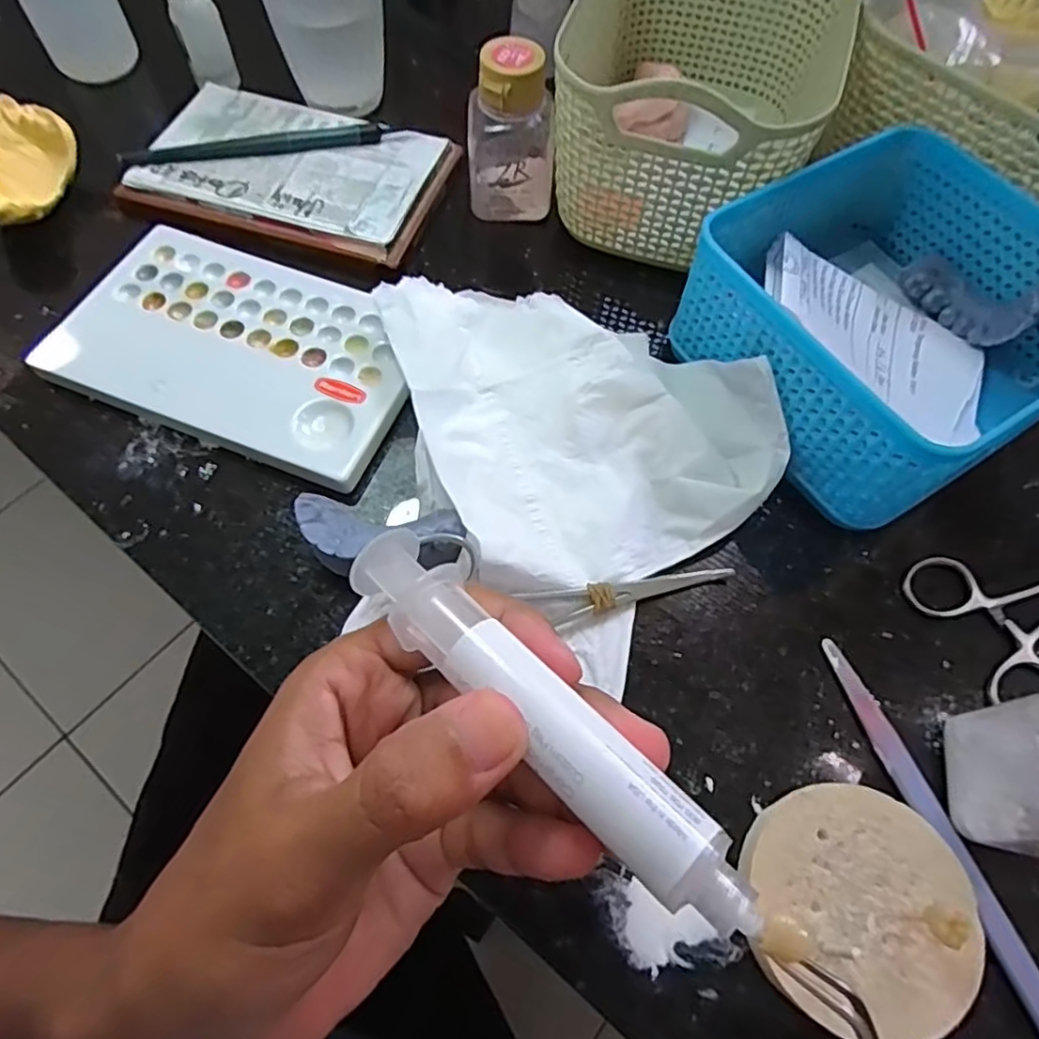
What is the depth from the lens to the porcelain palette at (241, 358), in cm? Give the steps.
Edge pixels: (88, 293), (400, 411)
Actual size across the line of sight: about 14.7 cm
Size in the image = sqrt((400 - 88)^2 + (411 - 293)^2) = 334 px
Focal length: about 650 px
Depth = focal length * actual size / size in the image = 650 * 14.7 / 334 = 28.6 cm
